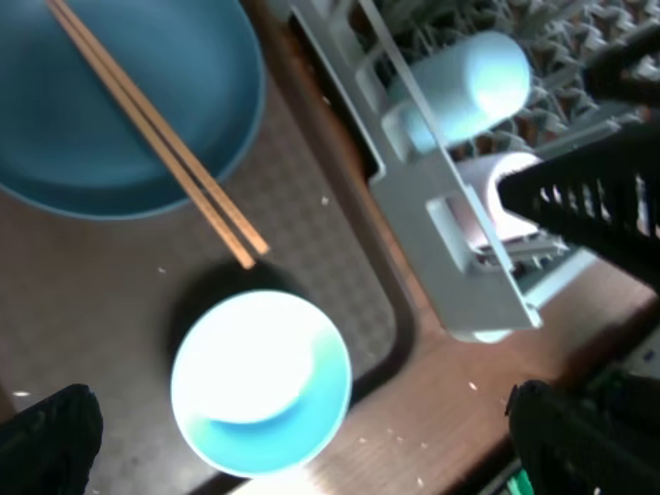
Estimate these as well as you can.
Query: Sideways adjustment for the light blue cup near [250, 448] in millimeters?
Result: 35 to the left
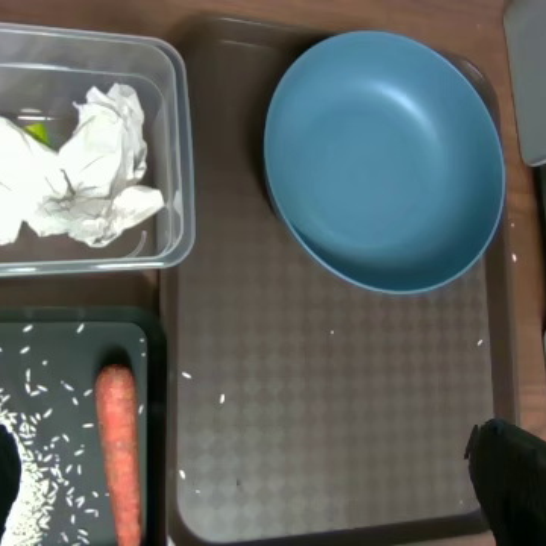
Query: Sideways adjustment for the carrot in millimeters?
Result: 82 to the left
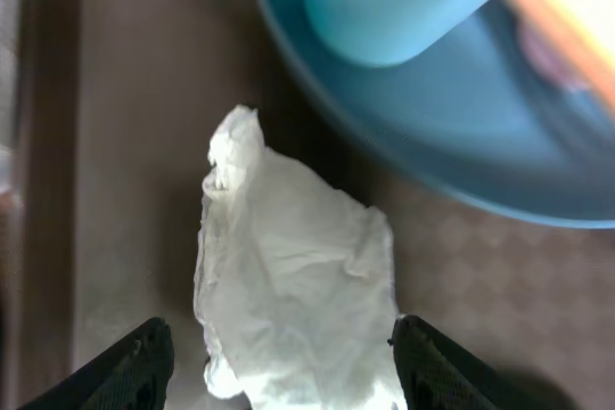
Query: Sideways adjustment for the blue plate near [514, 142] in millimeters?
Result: 98 to the right
